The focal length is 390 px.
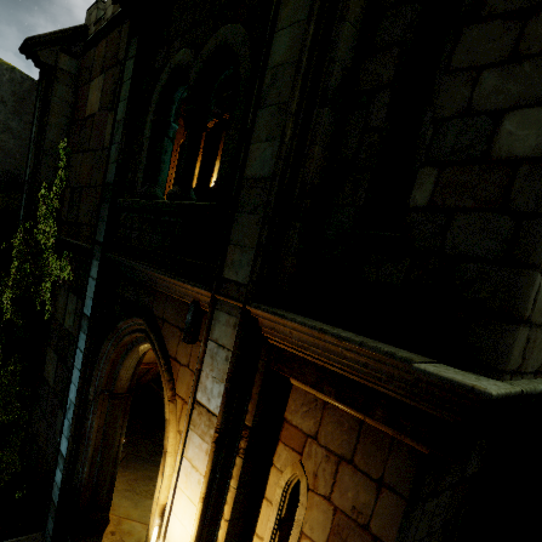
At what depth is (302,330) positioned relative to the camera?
3.03 meters

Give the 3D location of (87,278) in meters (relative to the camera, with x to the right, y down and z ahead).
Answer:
(-3.22, 0.17, 6.61)

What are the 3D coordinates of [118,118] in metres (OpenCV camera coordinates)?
(-2.54, -2.45, 6.56)

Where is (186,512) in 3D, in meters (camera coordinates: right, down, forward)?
(-0.88, 2.48, 3.66)

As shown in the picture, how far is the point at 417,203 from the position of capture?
2921 mm

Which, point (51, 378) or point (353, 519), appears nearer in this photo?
point (353, 519)

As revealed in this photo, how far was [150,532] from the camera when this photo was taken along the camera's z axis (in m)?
4.34

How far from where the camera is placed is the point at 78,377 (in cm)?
638

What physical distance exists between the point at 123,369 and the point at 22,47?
26.1ft

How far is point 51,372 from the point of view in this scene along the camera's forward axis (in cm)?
829

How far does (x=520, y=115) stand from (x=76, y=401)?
22.5 ft

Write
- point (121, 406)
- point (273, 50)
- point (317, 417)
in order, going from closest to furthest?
point (317, 417), point (273, 50), point (121, 406)

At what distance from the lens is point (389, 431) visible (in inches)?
110

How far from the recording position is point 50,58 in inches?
360

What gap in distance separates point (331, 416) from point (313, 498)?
2.43ft

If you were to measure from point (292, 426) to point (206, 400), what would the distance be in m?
0.90

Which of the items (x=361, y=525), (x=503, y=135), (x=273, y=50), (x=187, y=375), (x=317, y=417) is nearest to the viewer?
(x=503, y=135)

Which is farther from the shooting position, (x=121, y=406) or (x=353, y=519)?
(x=121, y=406)

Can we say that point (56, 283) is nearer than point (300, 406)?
No

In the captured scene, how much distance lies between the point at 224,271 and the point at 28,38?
27.9ft

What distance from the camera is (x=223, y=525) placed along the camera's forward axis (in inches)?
138

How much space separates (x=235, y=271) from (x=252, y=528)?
2.53 meters

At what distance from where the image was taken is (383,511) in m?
2.71
